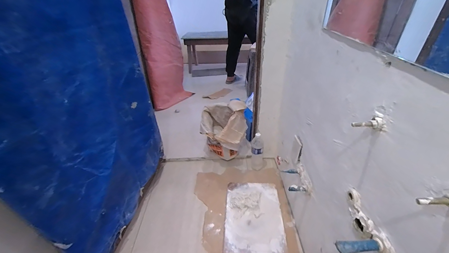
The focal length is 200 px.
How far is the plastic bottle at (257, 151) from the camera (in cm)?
127.3
